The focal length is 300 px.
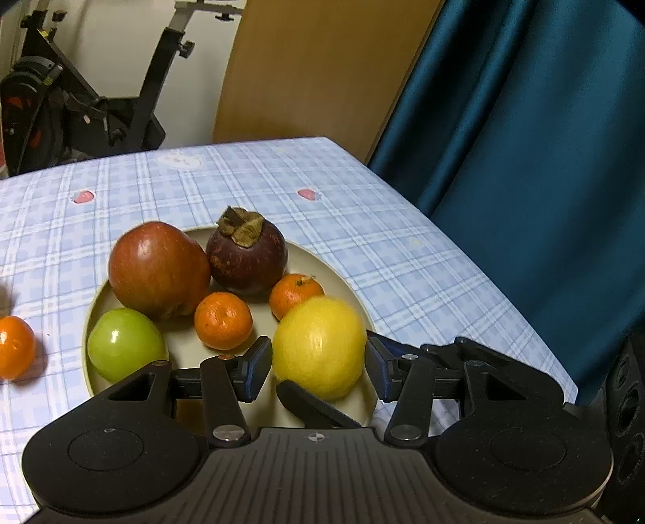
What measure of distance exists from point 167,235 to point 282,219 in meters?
0.163

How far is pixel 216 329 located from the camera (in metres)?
0.169

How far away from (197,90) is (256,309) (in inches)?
42.93

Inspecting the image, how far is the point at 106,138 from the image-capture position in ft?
2.367

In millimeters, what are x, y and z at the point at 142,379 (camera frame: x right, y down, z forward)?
(-57, 36, 81)

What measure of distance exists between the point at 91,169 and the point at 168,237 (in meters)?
0.241

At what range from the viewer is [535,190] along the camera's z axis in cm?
32.7

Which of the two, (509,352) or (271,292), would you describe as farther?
(509,352)

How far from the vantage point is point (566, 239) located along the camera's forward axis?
0.305 m

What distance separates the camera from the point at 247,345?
0.639 feet

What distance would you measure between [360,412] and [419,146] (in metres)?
0.515

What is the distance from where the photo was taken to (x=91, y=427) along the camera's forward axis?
5.0cm

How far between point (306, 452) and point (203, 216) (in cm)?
26.5

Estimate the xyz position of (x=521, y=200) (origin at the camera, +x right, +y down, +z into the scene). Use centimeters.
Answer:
(29.1, -9.8, 35.0)

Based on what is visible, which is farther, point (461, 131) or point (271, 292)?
point (461, 131)

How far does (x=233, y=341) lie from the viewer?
0.173 metres

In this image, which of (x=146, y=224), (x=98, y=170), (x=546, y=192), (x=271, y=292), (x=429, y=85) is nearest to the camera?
(x=146, y=224)

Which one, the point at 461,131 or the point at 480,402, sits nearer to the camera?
the point at 480,402

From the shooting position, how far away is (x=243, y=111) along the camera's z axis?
1.597 feet

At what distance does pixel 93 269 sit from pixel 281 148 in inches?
13.28

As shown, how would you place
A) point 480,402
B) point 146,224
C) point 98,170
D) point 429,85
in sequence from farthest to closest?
point 429,85
point 98,170
point 146,224
point 480,402

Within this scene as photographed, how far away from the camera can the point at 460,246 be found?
1.475ft

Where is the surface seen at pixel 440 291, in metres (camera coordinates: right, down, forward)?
(0.135, 0.024, 0.312)
